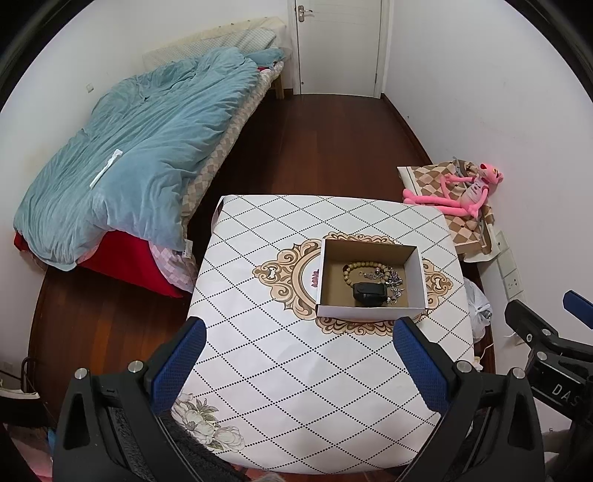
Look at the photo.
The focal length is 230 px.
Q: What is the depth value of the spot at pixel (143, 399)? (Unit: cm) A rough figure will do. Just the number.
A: 5
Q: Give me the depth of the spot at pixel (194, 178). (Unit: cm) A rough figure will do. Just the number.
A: 59
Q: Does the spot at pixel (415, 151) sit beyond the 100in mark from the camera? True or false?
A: false
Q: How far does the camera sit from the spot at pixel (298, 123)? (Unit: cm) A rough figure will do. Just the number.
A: 162
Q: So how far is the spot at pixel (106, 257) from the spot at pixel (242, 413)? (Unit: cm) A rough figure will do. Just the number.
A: 68
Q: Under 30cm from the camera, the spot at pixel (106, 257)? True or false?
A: false
